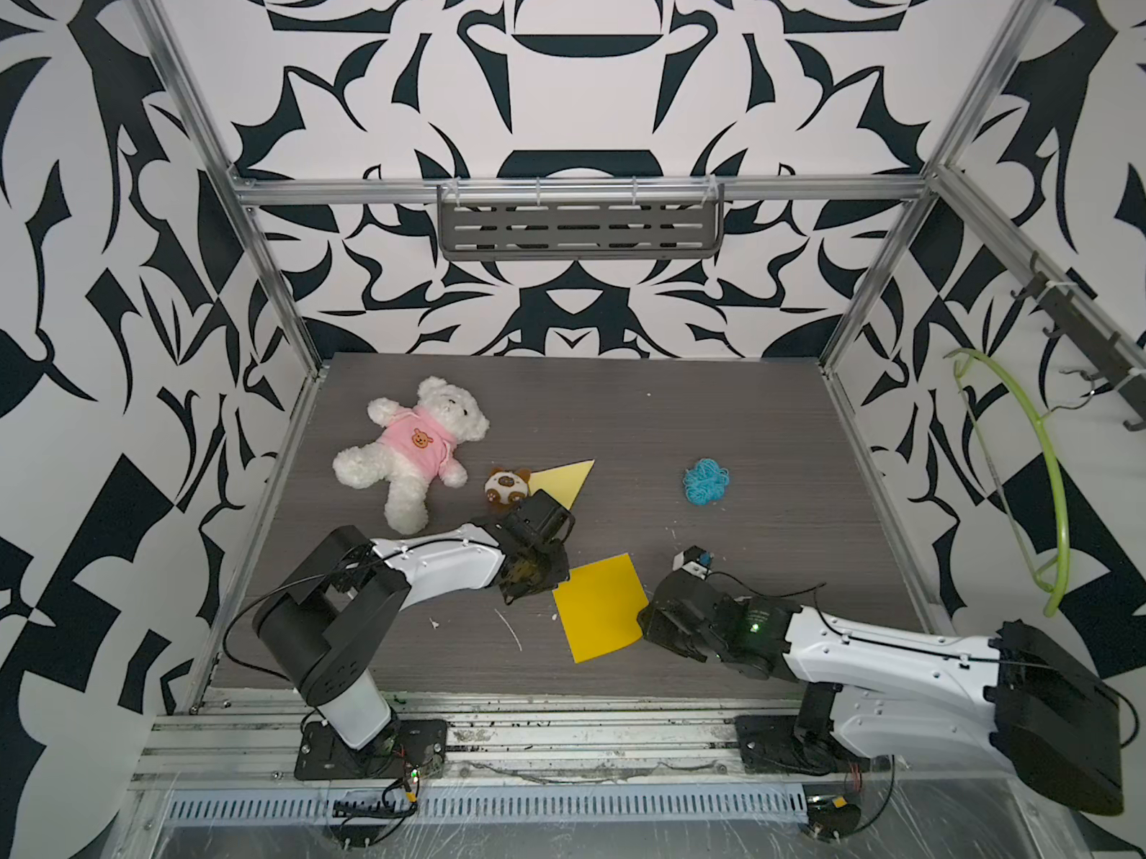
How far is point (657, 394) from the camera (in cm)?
119.7
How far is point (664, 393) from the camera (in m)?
1.200
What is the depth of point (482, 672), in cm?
82.1
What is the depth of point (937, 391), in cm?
94.7
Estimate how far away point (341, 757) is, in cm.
68.7
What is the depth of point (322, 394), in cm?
120.1
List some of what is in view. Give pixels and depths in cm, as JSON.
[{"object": "turquoise yarn ball", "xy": [704, 483], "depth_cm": 99.9}, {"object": "white perforated cable duct", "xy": [541, 803], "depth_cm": 71.7}]
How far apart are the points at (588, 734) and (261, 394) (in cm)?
84.8
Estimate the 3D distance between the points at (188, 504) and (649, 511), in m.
0.765
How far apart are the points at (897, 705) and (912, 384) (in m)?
0.638
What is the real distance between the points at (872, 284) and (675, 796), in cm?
97.8
